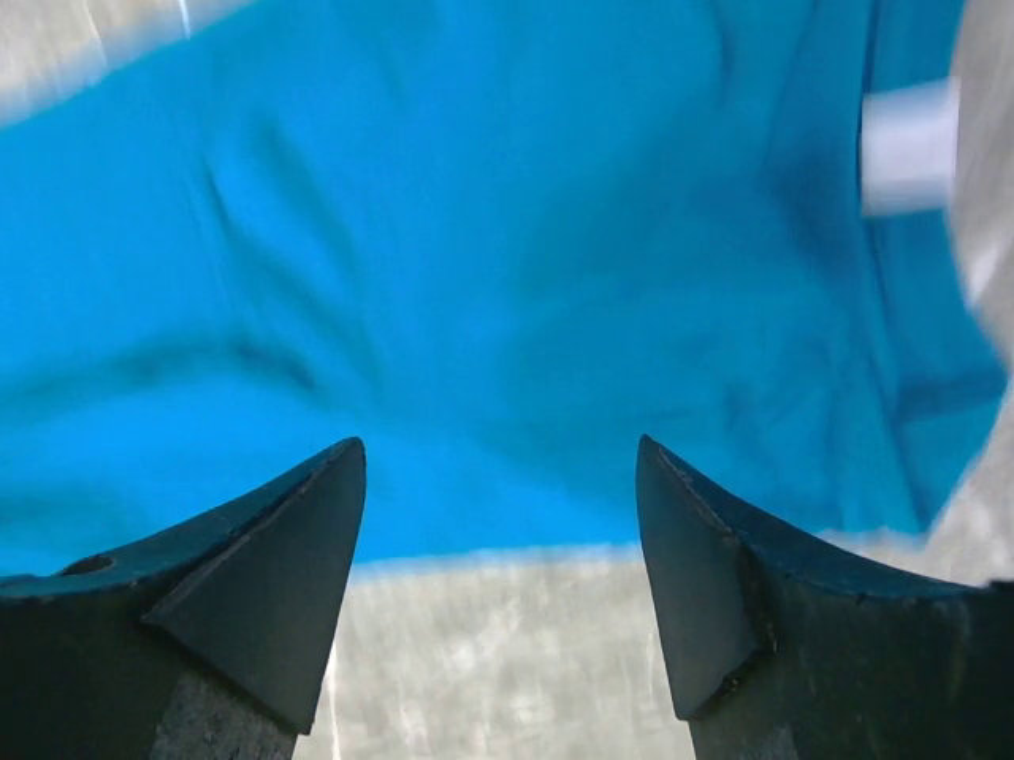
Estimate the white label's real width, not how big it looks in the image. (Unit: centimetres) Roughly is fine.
3 centimetres.
